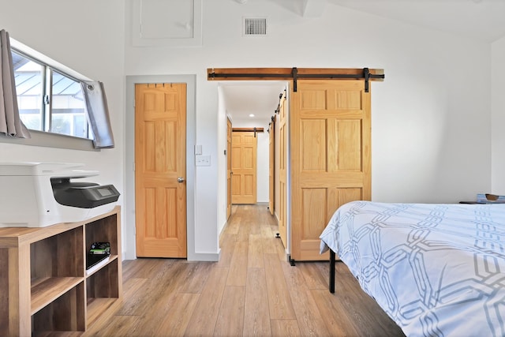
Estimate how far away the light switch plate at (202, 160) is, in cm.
257.2
